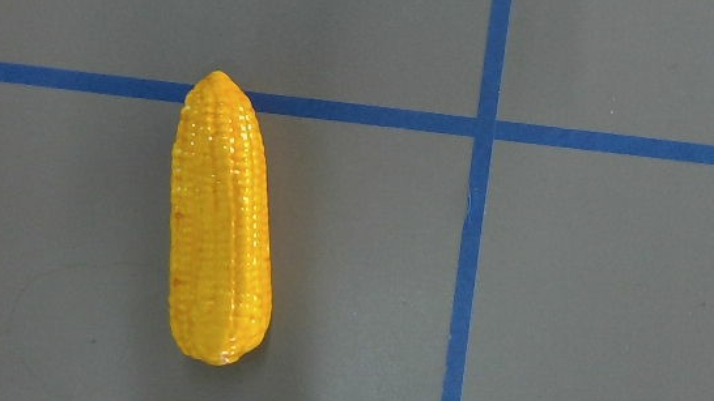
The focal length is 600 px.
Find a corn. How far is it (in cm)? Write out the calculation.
Location: (220, 268)
Edge pixels: (220, 72), (220, 363)
Apparent size = 363 - 72 = 291 px
Physical size ≈ 13.5 cm
Distance from the camera = focal length * physical size / apparent size = 600 * 13.5 / 291 = 27.8 cm
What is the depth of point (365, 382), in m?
0.315
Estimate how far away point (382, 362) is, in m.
0.315
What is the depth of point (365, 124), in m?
0.309
